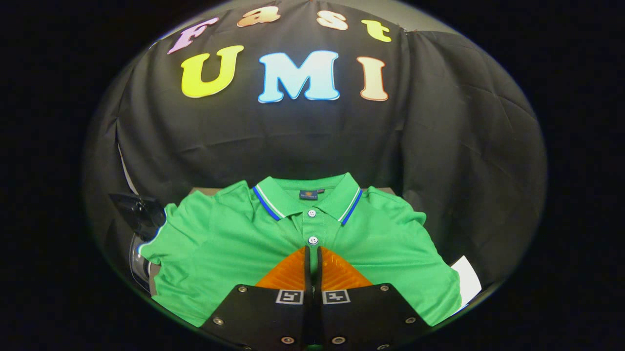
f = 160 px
Depth check: which is nearer the camera, pixel (399, 183) or pixel (300, 145)? -> pixel (300, 145)
Depth check: which is nearer the camera, pixel (273, 81) or pixel (357, 113)? -> pixel (273, 81)
Depth check: which is nearer the camera, pixel (238, 119) or pixel (384, 219)? -> pixel (384, 219)
What distance separates pixel (383, 140) from the camera? Measure in mm. No need to be exact. Number only. -> 761
Judging from the image, how far is pixel (399, 183) from pixel (300, 145)? Measure in mm. No need to be exact. Number only. -> 602
If you measured straight from pixel (273, 81) to pixel (357, 113) with a ruler, what would you get? Measure in mm. No need to be exact. Number only. -> 413
